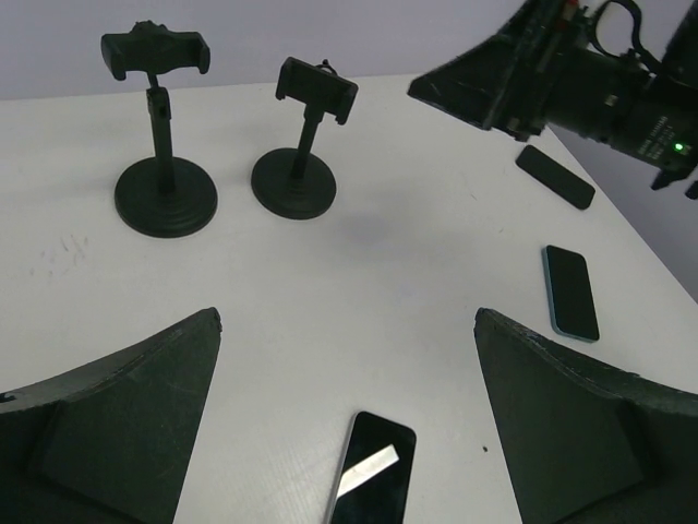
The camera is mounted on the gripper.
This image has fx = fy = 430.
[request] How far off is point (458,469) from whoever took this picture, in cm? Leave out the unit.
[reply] 44.1
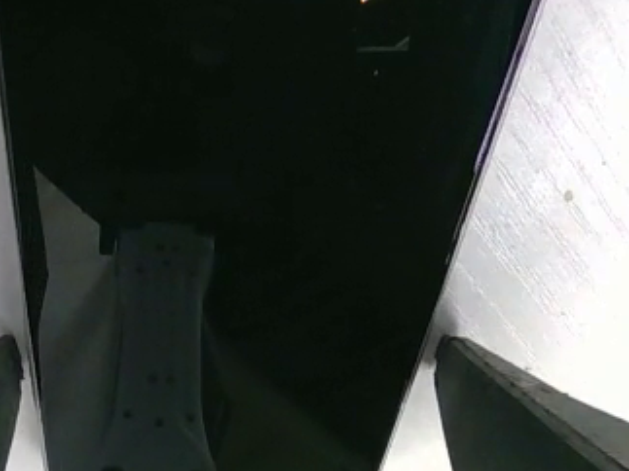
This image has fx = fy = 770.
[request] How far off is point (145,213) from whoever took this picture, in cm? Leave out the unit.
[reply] 11.8
